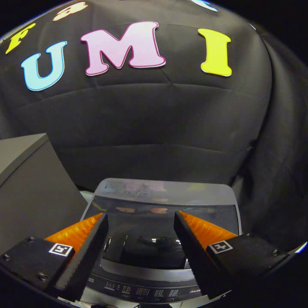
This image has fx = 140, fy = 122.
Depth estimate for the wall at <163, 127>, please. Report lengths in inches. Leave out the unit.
27
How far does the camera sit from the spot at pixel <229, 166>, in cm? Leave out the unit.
85
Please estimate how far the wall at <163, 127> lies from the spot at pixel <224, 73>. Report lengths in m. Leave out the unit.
0.46
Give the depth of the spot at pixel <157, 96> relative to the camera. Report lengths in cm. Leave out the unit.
59
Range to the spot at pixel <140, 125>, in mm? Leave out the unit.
684
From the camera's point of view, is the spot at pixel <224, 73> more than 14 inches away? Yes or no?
Yes.
